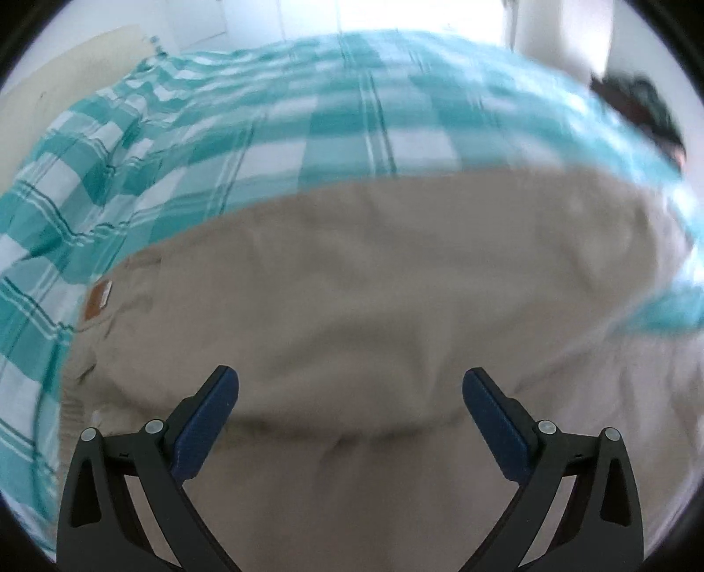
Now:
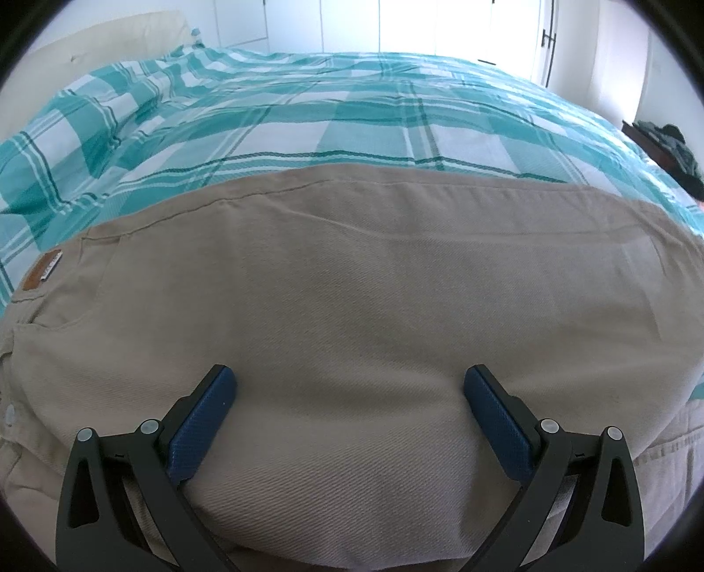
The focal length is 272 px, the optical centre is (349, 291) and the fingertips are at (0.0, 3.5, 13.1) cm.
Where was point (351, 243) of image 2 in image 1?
[339, 255]
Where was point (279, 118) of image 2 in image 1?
[265, 139]
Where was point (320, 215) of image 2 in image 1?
[313, 233]
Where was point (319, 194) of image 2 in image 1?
[311, 216]
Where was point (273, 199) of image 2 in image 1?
[278, 221]
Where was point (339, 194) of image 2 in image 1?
[326, 214]
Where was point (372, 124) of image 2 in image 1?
[340, 136]
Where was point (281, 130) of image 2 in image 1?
[269, 150]
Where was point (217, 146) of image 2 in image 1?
[220, 171]
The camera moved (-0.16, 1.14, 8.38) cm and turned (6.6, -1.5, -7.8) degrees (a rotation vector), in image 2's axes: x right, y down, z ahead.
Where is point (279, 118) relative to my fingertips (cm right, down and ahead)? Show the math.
Match in image 1: (265, 139)
Lens distortion: noticeable, but triangulation still works here
Corrected for the turn = (265, 139) rotated by (-6.6, 1.5, 7.8) degrees = (295, 170)
Parallax in y = 170 - 118 = 52 px
Pixels from centre = 170 - 291 = -121 px
Depth = (focal length · move down - pixels from centre · move ahead) / parallax = (272 · 1.14 - (-121) · 8.38) / 52 = (310.08 - (-1013.98)) / 52 = 1324.06 / 52 = 25.5 cm
Right of the camera ≈ -7.9 cm
Down from the camera ≈ -19.5 cm
Offset = (right, down, depth) - fingertips = (-7.9, -19.5, 25.5) - (0.0, 3.5, 13.1) = (-7.9, -23.0, 12.4) cm
Is that point where the fingertips would close? no
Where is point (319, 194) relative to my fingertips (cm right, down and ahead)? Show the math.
Match in image 1: (311, 216)
Lens distortion: small
Corrected for the turn = (311, 216) rotated by (-6.6, 1.5, 7.8) degrees = (327, 245)
Parallax in y = 245 - 194 = 51 px
Pixels from centre = 245 - 291 = -46 px
Depth = (focal length · move down - pixels from centre · move ahead) / parallax = (272 · 1.14 - (-46) · 8.38) / 51 = (310.08 - (-385.48)) / 51 = 695.56 / 51 = 13.6 cm
Right of the camera ≈ -1.6 cm
Down from the camera ≈ -5.1 cm
Offset = (right, down, depth) - fingertips = (-1.6, -5.1, 13.6) - (0.0, 3.5, 13.1) = (-1.6, -8.6, 0.5) cm
Is that point where the fingertips would close? no
